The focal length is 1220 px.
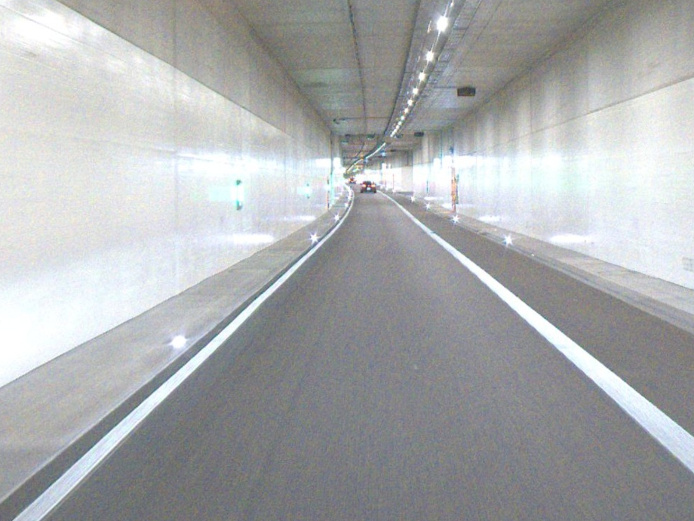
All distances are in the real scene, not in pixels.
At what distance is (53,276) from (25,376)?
1.12 meters

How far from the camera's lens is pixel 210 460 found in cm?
699

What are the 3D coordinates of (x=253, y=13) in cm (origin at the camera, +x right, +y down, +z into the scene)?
(-190, -480, 2476)

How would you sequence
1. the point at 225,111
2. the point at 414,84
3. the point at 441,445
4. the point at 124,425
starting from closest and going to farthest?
1. the point at 441,445
2. the point at 124,425
3. the point at 225,111
4. the point at 414,84

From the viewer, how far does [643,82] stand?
2129cm

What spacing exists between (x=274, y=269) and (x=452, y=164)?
162ft

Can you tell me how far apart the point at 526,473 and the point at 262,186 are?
74.7ft

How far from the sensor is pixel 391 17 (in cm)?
2570

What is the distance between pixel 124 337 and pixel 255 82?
16.1 m

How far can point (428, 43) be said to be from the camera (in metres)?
30.2

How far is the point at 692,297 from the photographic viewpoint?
56.3 ft

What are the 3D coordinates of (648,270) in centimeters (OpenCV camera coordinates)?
(526, 18, 2110)

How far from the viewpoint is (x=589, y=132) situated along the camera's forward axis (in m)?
26.6

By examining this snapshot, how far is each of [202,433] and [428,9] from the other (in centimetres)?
1682

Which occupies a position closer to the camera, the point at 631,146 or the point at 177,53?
the point at 177,53

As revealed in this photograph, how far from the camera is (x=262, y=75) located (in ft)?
97.7

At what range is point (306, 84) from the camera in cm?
4180

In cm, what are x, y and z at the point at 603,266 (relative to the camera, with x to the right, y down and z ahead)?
(509, 12, 2393)

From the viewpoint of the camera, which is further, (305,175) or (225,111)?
(305,175)

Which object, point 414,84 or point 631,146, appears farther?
point 414,84

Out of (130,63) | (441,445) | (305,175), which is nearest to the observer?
(441,445)

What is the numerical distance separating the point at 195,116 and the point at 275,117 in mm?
14651

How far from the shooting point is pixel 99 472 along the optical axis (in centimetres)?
682
